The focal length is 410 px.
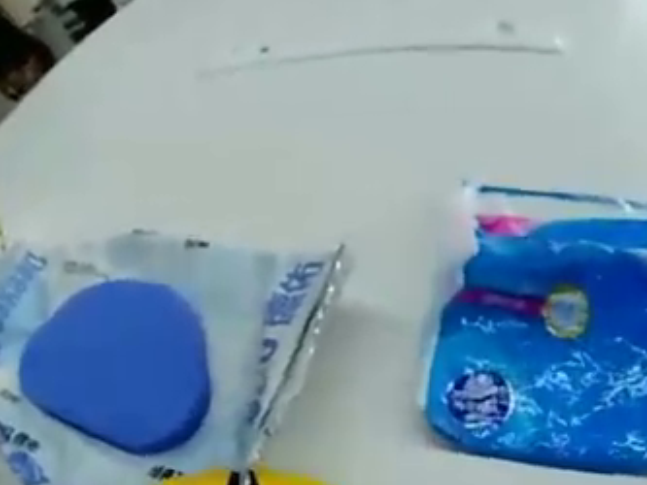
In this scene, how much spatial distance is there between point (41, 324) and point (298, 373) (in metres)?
0.138

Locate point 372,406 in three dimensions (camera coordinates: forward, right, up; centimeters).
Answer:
(13.0, 1.8, -5.4)

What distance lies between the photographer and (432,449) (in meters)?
0.116

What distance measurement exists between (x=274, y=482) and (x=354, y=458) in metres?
0.038

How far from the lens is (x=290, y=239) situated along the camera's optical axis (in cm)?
18.5

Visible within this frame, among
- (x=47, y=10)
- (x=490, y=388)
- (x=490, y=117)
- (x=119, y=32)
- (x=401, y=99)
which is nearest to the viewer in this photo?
(x=490, y=388)

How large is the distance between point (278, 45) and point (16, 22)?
402.4cm

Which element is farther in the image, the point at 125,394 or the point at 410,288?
the point at 410,288

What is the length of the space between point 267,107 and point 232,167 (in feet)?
0.196

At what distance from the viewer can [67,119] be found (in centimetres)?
38.5

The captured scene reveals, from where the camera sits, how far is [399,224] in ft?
0.576

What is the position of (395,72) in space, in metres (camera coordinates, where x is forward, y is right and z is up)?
(0.253, 0.051, 0.110)

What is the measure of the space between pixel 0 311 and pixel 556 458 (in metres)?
0.268

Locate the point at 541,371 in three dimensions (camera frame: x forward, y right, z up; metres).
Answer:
(0.117, 0.073, -0.039)

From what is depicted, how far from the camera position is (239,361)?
0.430ft

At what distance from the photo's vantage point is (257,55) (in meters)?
0.324

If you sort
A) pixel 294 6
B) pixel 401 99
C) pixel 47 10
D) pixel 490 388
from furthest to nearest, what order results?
pixel 47 10
pixel 294 6
pixel 401 99
pixel 490 388

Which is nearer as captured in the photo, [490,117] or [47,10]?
[490,117]

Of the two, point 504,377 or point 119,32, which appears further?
point 119,32

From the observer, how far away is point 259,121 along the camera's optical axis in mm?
255

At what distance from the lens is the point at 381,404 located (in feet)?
0.426

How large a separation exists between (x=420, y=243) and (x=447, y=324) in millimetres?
44

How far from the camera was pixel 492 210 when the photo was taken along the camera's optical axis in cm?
16.8
